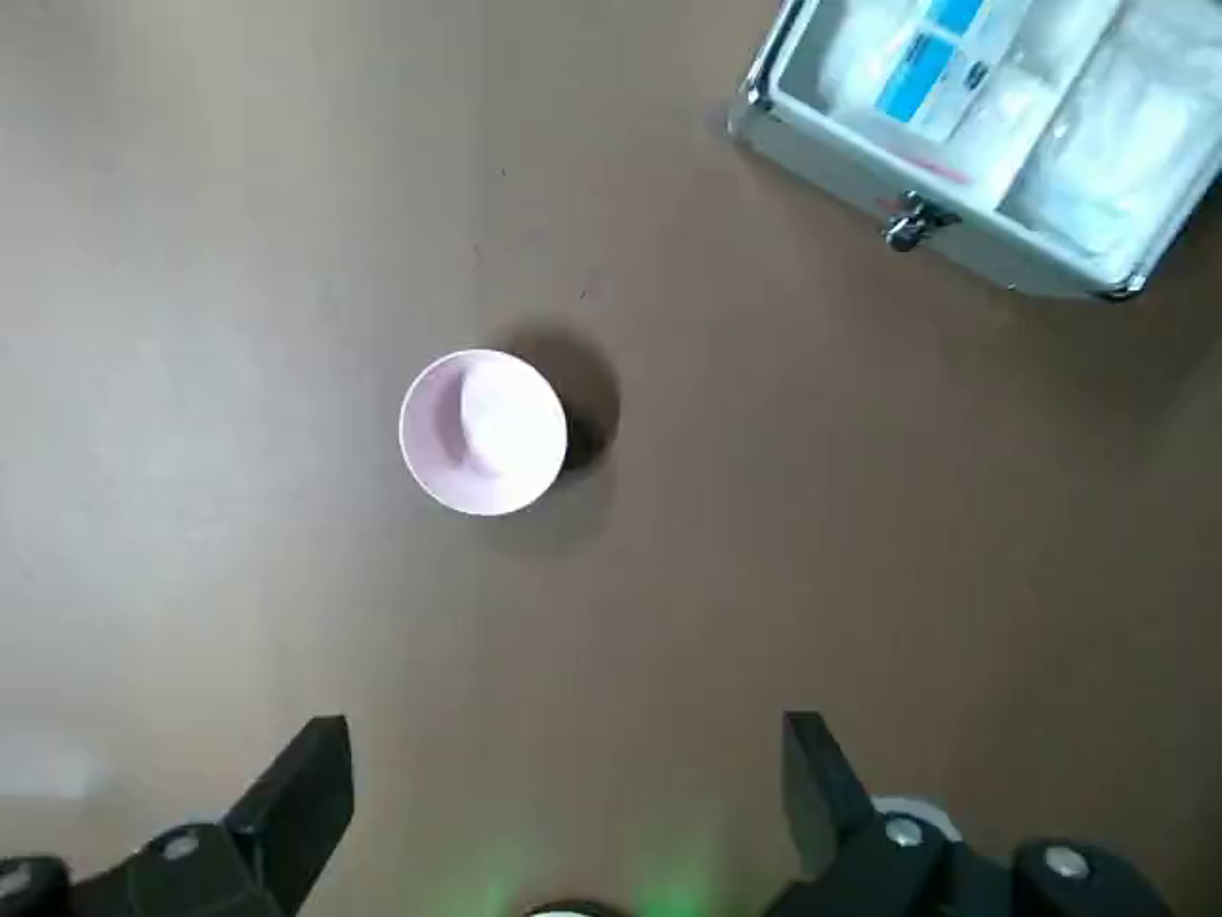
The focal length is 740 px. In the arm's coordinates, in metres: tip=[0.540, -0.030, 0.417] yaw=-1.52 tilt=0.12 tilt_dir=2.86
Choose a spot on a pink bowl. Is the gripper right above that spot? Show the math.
Pink bowl: at (480, 432)
Where the gripper would land: (625, 408)
Error right in the image: about -0.111 m
Error up in the image: about -0.018 m
Image right, in the arm's axes = (cos(yaw), sin(yaw)) = (cos(-1.52), sin(-1.52)) = (0.051, -0.999)
Image up, in the arm's axes = (-sin(yaw), cos(yaw)) = (0.999, 0.051)
Move = error right * image right + error up * image up = -0.111 * (0.051, -0.999) + (-0.018) * (0.999, 0.051) = (-0.024, 0.110) m
Goal = tip + move = (0.540, -0.030) + (-0.024, 0.110) = (0.516, 0.080) m
Distance to move = sqrt((-0.024)^2 + 0.110^2) = 0.113 m
Lined up (within 0.02 m)? 0.113 >= 0.02, so no
